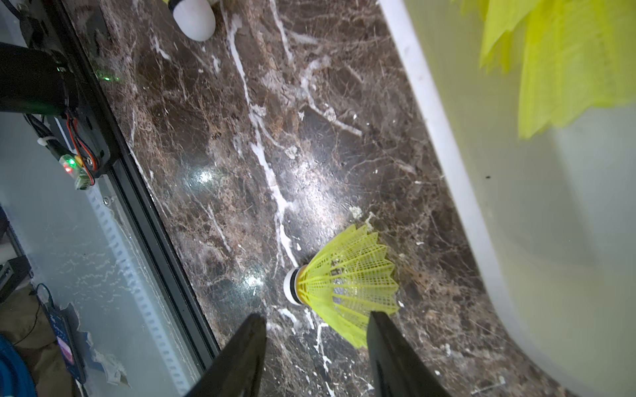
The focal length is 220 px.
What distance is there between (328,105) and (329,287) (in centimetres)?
11.9

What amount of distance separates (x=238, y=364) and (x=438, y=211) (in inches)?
4.92

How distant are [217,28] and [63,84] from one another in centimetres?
21.6

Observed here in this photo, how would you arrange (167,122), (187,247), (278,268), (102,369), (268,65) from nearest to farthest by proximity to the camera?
1. (268,65)
2. (278,268)
3. (167,122)
4. (187,247)
5. (102,369)

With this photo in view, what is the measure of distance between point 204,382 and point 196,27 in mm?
194

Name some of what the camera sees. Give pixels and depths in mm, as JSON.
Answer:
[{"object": "lit circuit board", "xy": [74, 168], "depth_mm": 267}]

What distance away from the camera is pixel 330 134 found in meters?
0.15

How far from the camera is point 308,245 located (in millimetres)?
179

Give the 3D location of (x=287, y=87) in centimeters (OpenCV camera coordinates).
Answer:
(-2.1, -7.3, 15.8)

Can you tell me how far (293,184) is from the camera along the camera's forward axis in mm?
173

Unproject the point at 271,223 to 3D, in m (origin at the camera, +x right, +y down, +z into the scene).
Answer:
(-0.039, 0.020, 0.190)

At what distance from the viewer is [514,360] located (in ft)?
0.44

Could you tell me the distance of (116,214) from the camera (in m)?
0.28

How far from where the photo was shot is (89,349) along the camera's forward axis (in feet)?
1.43

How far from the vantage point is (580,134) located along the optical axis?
3.97 inches

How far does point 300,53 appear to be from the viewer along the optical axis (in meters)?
0.15

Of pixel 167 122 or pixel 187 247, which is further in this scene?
pixel 187 247

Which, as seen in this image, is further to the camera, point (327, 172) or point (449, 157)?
point (327, 172)
